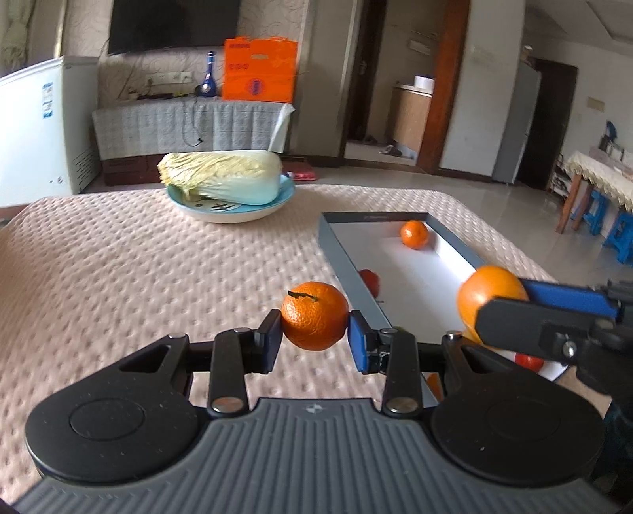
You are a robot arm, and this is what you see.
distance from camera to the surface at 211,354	0.09 m
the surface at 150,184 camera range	1.56 m
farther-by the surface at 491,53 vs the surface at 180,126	0.49 m
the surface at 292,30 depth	1.64 m
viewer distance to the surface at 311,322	0.14 m
